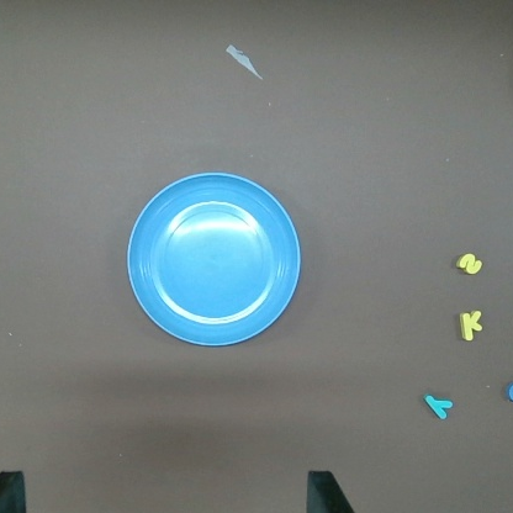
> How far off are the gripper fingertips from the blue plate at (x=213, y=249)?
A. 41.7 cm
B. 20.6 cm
A
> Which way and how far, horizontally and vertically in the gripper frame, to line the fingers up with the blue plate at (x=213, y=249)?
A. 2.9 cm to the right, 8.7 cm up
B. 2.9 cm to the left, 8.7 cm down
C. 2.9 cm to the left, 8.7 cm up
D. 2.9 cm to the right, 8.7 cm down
A
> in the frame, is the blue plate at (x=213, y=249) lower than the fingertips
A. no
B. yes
A
